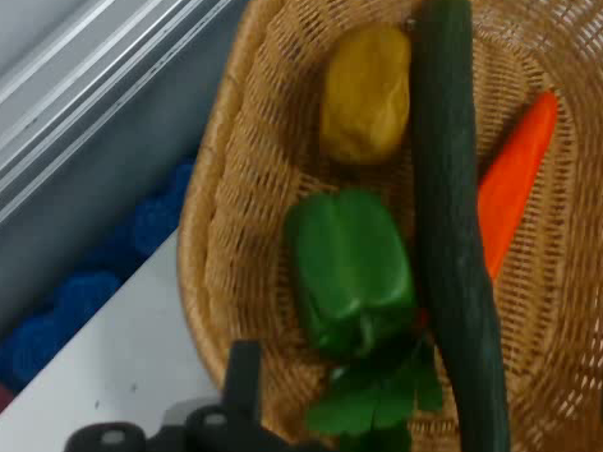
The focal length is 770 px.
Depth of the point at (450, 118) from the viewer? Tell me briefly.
From the lens, the point at (450, 118) is about 43.4 cm away.
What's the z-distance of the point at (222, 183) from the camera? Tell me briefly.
The point at (222, 183) lies at roughly 43.4 cm from the camera.
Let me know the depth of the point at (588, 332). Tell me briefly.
The point at (588, 332) has a depth from the camera of 43.7 cm.
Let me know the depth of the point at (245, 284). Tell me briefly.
The estimated depth of the point at (245, 284) from the camera is 44.5 cm.
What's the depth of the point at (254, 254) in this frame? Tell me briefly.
The point at (254, 254) lies at roughly 45.7 cm from the camera.
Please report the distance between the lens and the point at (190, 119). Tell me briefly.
The point at (190, 119) sits 80.8 cm from the camera.
